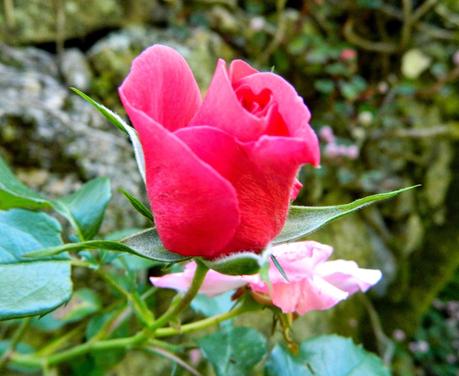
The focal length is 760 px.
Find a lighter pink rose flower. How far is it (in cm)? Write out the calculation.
Pixel: (301, 279)
Edge pixels: (153, 281), (379, 277)
Span in the image = sqrt((379 - 153)^2 + (281 - 277)^2) = 226 px
Physical span: about 5.9 cm
Distance from the camera = focal length * physical span / span in the image = 760 * 5.9 / 226 = 19.8 cm
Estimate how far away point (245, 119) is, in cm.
15.8
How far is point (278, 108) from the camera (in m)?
0.163
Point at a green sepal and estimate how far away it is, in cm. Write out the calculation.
Pixel: (126, 245)
Edge pixels: (26, 255), (188, 257)
Span in the image = sqrt((188 - 26)^2 + (257 - 255)^2) = 162 px
Physical span: about 3.7 cm
Distance from the camera = focal length * physical span / span in the image = 760 * 3.7 / 162 = 17.4 cm
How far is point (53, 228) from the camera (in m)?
0.219
